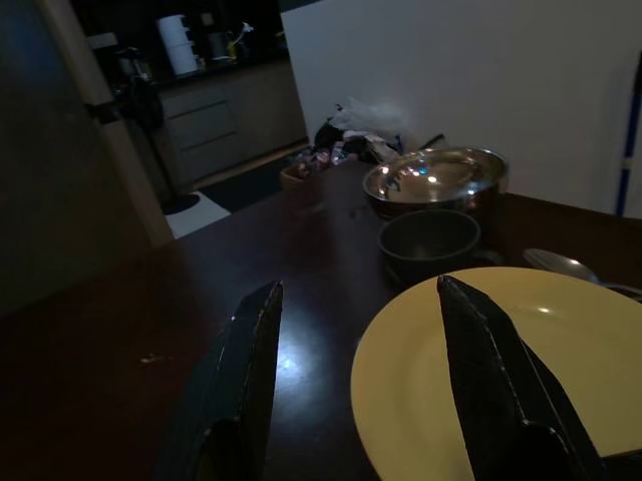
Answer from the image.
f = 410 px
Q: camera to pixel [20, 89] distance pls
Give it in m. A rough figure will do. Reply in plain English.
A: Looks like 0.84 meters.
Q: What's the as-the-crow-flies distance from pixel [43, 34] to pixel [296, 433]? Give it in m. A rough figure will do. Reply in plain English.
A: Roughly 0.98 meters.
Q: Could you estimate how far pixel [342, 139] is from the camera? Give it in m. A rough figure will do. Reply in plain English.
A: Depth: 1.60 meters.
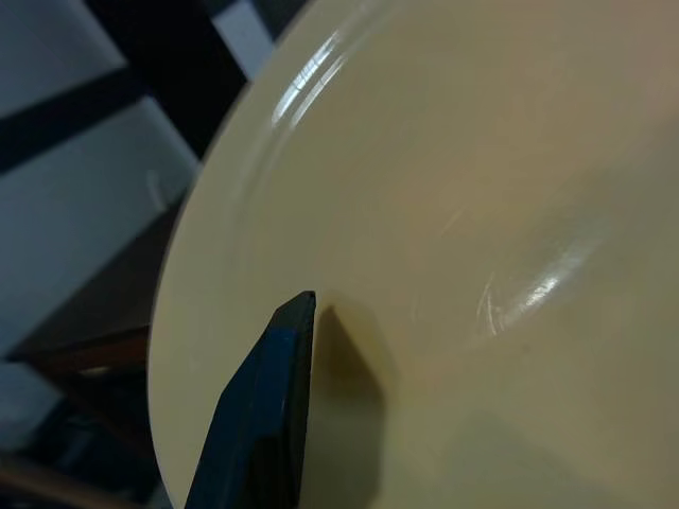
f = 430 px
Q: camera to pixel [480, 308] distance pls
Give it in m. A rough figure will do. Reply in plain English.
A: Looks like 0.10 meters.
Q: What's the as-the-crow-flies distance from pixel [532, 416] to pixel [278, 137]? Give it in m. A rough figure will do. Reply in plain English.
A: Roughly 0.11 meters.
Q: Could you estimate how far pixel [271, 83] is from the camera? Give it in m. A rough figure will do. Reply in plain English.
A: Depth: 0.15 meters.
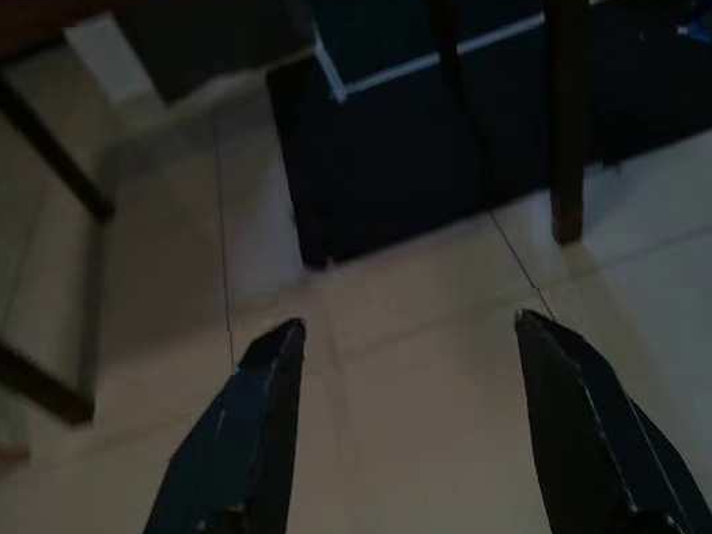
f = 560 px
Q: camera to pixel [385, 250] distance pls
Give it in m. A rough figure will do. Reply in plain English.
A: Looks like 1.08 meters.
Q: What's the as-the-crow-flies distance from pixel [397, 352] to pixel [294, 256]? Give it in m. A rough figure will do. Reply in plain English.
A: Roughly 0.34 meters.
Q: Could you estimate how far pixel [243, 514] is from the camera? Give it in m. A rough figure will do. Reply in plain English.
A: Depth: 0.07 meters.
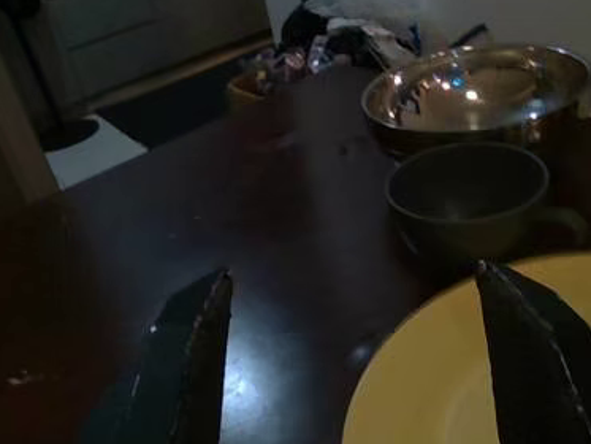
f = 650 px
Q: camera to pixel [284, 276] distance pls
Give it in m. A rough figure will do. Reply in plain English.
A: Looks like 0.43 meters.
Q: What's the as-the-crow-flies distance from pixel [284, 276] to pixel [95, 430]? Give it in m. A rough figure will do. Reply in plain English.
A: Roughly 0.36 meters.
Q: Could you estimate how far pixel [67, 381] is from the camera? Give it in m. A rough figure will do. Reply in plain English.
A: Depth: 0.39 meters.
